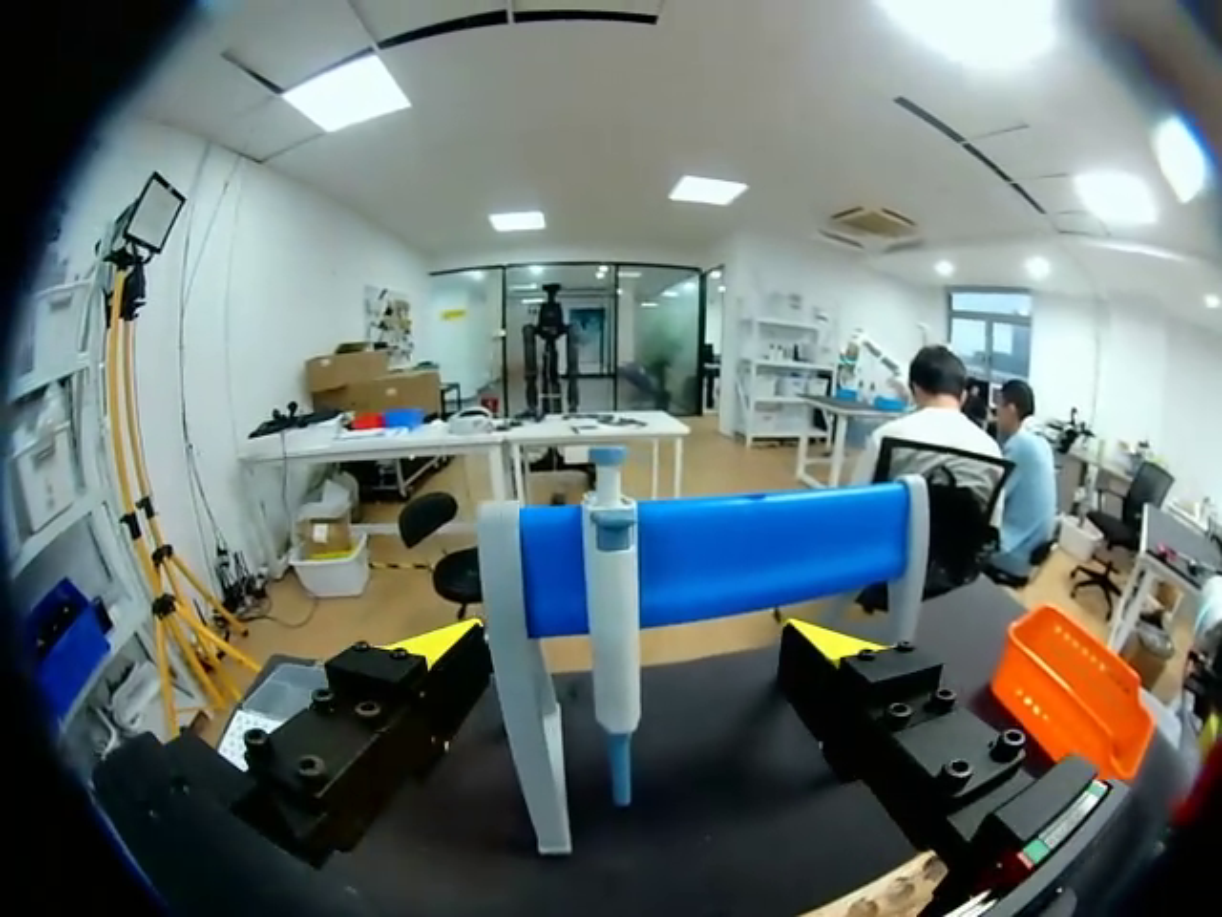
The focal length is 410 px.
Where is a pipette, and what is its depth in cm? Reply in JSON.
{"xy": [613, 574], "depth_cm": 17.4}
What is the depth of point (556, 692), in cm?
39.1
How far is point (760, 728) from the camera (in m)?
0.341
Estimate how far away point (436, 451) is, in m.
1.557
